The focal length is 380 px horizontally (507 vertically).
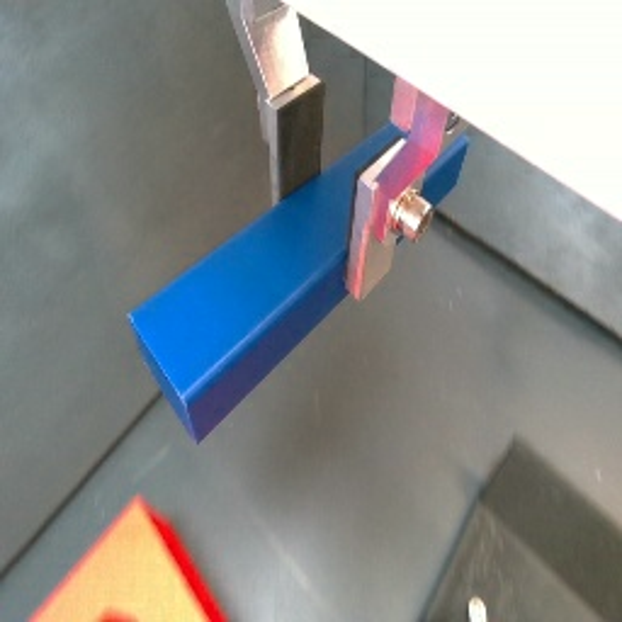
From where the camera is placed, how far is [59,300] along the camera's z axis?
249mm

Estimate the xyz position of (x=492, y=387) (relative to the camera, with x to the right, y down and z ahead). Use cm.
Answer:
(14.1, 4.2, 28.3)

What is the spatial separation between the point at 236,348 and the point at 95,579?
153 mm

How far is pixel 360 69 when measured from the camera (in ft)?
1.203

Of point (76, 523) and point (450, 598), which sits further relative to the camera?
point (76, 523)

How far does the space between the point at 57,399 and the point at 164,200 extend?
4.95 inches

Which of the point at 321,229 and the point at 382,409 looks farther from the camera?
the point at 382,409

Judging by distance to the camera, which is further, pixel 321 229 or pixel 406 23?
pixel 321 229

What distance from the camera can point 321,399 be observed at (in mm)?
286

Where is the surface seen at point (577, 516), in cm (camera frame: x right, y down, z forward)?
(15.7, 8.7, 21.6)

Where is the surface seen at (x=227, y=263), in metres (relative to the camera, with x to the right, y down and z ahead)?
(-0.027, -0.013, 0.136)

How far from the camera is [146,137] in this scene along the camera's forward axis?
271 millimetres

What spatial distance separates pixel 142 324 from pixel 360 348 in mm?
206

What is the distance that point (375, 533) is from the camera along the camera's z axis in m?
0.247

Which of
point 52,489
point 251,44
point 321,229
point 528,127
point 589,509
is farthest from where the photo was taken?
point 52,489

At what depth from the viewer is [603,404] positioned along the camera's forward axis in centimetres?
27.3

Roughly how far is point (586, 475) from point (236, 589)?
239 millimetres

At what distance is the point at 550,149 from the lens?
63mm

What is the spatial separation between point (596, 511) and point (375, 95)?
0.989 feet

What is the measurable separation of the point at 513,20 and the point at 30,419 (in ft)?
0.963

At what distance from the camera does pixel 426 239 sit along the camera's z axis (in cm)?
34.3

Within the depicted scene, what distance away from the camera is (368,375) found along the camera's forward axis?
0.292 meters

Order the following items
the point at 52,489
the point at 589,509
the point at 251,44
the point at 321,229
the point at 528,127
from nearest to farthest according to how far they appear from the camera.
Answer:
the point at 528,127, the point at 251,44, the point at 321,229, the point at 589,509, the point at 52,489
